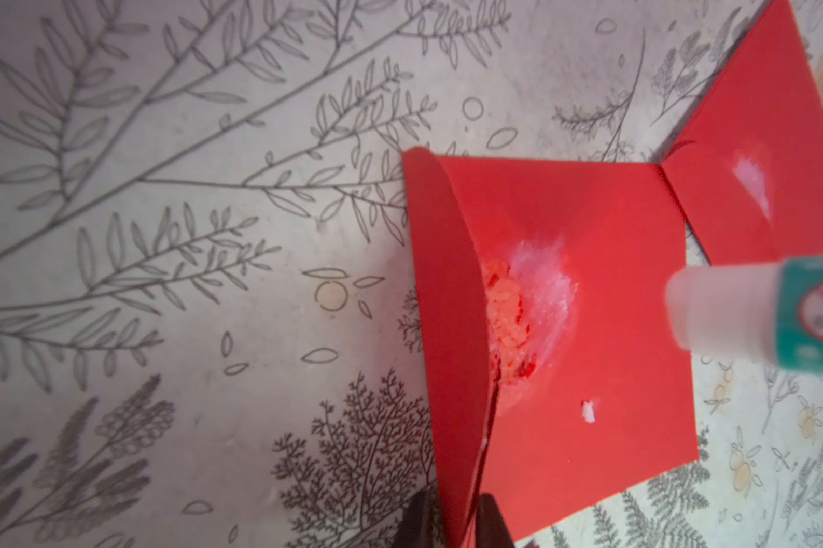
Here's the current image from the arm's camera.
Fingertips: closer than 0.04 m to the open-flap envelope at pixel (548,246)?
nope
